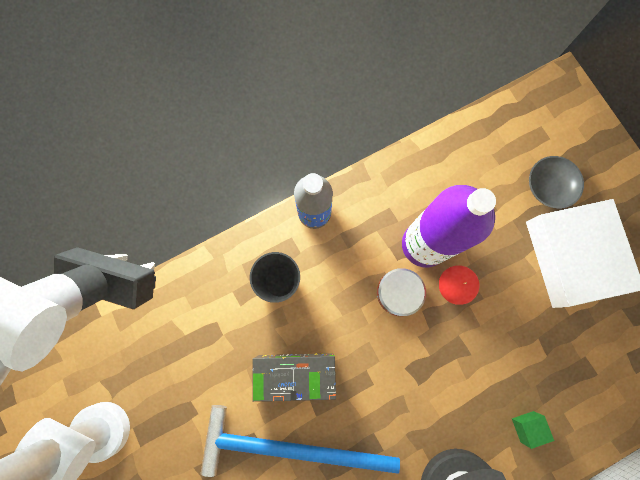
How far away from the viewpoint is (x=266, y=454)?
2.513 feet

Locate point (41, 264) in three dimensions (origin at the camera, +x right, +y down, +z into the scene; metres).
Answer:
(-1.090, 0.096, 1.769)

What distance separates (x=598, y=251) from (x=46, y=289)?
32.94 inches

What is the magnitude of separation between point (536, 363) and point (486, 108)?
0.496 meters

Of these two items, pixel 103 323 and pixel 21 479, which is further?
pixel 103 323

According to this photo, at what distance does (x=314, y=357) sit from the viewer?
0.738 m

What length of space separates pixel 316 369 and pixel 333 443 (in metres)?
0.157

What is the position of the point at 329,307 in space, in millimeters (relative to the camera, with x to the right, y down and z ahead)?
(17, 124, 831)

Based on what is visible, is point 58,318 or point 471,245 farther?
point 471,245

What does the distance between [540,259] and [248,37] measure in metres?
1.602

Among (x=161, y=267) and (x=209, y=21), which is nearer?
(x=161, y=267)

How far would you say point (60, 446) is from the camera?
0.623 m

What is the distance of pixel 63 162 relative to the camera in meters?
1.844

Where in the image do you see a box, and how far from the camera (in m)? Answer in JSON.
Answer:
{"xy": [293, 377], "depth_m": 0.732}

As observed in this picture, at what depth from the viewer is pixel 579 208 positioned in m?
0.804

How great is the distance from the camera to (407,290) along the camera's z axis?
2.629 feet

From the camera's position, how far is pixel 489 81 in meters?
1.906

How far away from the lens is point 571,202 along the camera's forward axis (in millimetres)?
842
